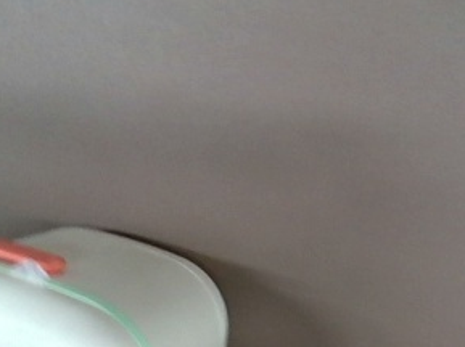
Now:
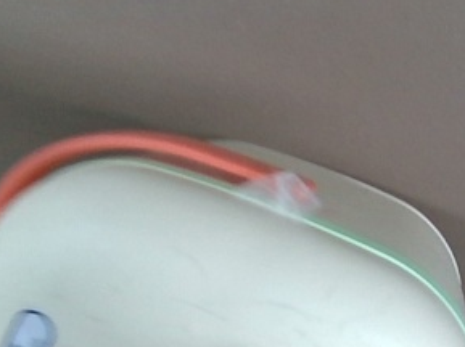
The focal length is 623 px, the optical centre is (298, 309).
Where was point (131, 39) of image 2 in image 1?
[16, 164]
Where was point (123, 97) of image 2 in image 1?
[16, 201]
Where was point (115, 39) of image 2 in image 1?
[7, 165]
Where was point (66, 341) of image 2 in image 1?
out of view
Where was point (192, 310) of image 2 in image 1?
out of view
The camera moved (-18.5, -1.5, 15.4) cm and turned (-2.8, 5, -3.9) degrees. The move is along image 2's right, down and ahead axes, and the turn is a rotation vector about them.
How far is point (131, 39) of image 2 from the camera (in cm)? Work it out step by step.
Match in image 1: (16, 164)
Lens distortion: small
Without the rotation = (16, 164) rotated by (2.8, -5, 3.9) degrees = (-44, 102)
Parallax in x = -44 - 131 = -175 px
Pixels from centre = -44 - 298 = -342 px
Depth = (focal length · move right - pixels from centre · move ahead) / parallax = (623 · (-18.5) - (-342) · 15.4) / (-175) = (-11525.5 - (-5266.8)) / (-175) = -6258.7 / (-175) = 35.8 cm
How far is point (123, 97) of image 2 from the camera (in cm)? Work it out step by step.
Match in image 1: (16, 201)
Lens distortion: small
Without the rotation = (16, 201) rotated by (2.8, -5, 3.9) degrees = (-46, 142)
Parallax in x = -46 - 123 = -169 px
Pixels from centre = -46 - 298 = -344 px
Depth = (focal length · move right - pixels from centre · move ahead) / parallax = (623 · (-18.5) - (-344) · 15.4) / (-169) = (-11525.5 - (-5297.6)) / (-169) = -6227.9 / (-169) = 36.9 cm
